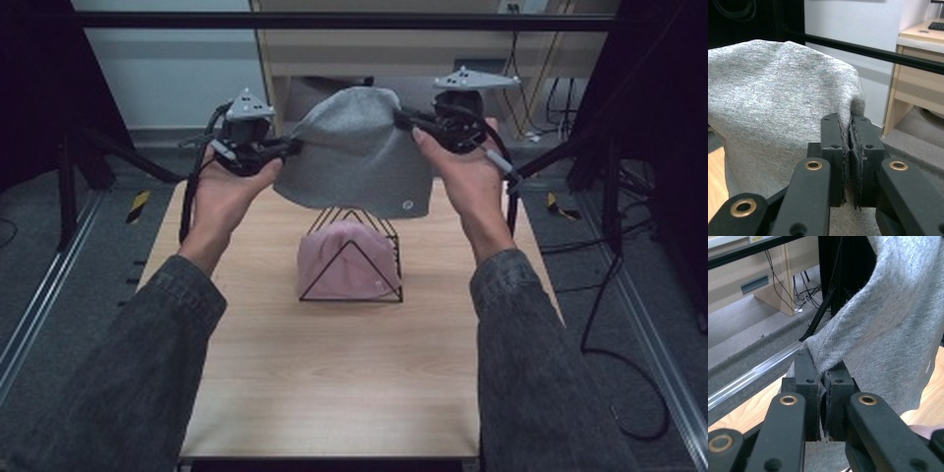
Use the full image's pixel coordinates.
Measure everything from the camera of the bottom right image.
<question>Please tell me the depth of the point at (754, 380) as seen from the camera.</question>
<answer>It's roughly 124.4cm from the lens.</answer>
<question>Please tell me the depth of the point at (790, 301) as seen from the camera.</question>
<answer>It's roughly 166.9cm from the lens.</answer>
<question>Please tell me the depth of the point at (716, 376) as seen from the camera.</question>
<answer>It's roughly 125.6cm from the lens.</answer>
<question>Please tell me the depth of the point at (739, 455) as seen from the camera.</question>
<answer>It's roughly 5.1cm from the lens.</answer>
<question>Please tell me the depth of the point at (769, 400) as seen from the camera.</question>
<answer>It's roughly 44.6cm from the lens.</answer>
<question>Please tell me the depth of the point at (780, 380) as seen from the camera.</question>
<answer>It's roughly 48.1cm from the lens.</answer>
